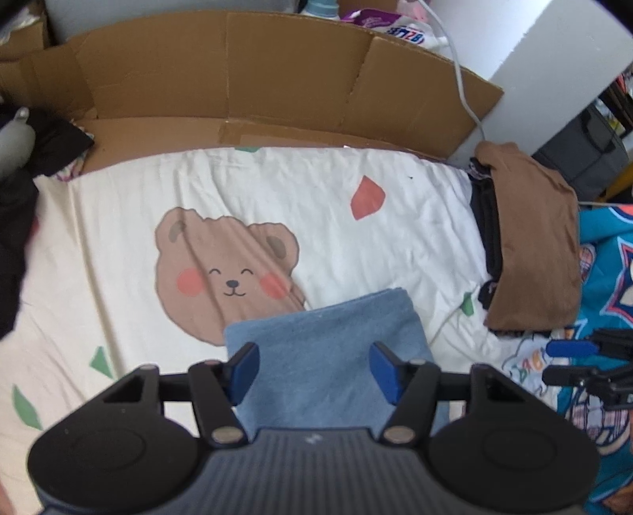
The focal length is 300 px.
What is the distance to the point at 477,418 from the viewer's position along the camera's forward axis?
2.39 inches

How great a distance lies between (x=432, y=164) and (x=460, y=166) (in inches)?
4.23

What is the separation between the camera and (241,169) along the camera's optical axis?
0.409m

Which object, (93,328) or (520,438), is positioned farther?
(93,328)

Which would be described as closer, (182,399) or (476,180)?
(182,399)

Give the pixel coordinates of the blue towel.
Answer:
(328, 349)

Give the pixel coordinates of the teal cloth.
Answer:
[605,277]

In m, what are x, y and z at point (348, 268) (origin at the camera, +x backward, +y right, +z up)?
(-0.402, 0.046, 0.015)

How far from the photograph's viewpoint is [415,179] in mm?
452

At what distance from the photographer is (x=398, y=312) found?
34.3 centimetres

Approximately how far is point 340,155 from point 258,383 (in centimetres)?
36.6

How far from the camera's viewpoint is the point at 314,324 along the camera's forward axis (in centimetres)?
30.0

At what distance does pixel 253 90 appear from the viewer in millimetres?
400

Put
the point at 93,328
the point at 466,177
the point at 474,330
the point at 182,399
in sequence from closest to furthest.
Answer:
the point at 182,399
the point at 93,328
the point at 474,330
the point at 466,177

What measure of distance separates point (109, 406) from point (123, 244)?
0.358 metres

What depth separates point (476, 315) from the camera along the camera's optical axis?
1.377 ft

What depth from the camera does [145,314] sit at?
326mm

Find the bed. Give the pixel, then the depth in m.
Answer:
[395, 246], 0.426 m

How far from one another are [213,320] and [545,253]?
507 millimetres

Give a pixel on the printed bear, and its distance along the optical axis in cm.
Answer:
[225, 261], 36.6 cm

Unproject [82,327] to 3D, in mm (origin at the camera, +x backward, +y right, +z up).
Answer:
(-296, -311, -63)
